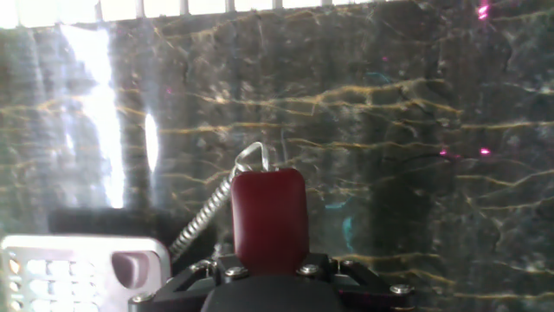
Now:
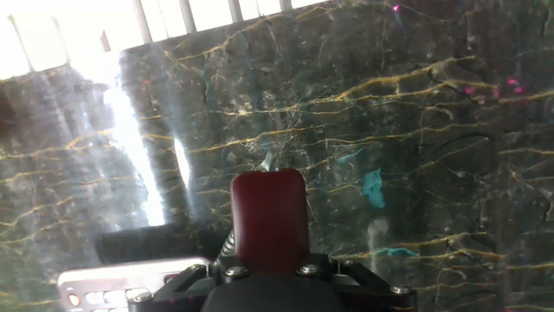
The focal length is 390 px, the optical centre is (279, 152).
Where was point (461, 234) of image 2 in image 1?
[414, 254]
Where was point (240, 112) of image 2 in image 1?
[217, 98]
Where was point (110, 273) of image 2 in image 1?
[55, 241]
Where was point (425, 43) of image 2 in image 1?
[399, 61]
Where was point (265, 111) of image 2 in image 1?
[241, 101]
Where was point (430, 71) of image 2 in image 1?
[401, 88]
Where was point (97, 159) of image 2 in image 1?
[66, 124]
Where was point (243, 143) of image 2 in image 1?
[215, 130]
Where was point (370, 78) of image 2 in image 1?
[344, 85]
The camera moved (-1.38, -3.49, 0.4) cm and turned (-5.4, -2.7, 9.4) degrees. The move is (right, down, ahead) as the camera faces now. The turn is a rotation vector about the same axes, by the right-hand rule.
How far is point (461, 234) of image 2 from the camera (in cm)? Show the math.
Same point in image 1: (414, 254)
Lens distortion: small
Corrected for the turn = (414, 254) rotated by (5.4, 2.7, -9.4) degrees = (444, 192)
Disparity in y = 192 - 234 = -42 px
Pixels from centre = 192 - 152 = 40 px
Depth = (focal length * move down - pixels from centre * move ahead) / disparity = (390 * (-3.49) - 40 * 0.4) / (-42) = (-1361.1 - 16) / (-42) = -1377.1 / (-42) = 32.8 cm
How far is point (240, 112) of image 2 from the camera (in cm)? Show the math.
Same point in image 1: (217, 98)
Lens distortion: small
Corrected for the turn = (217, 98) rotated by (5.4, 2.7, -9.4) degrees = (224, 70)
Disparity in y = 70 - 112 = -42 px
Pixels from centre = 70 - 152 = -82 px
Depth = (focal length * move down - pixels from centre * move ahead) / disparity = (390 * (-3.49) - (-82) * 0.4) / (-42) = (-1361.1 - (-32.8)) / (-42) = -1328.3 / (-42) = 31.6 cm
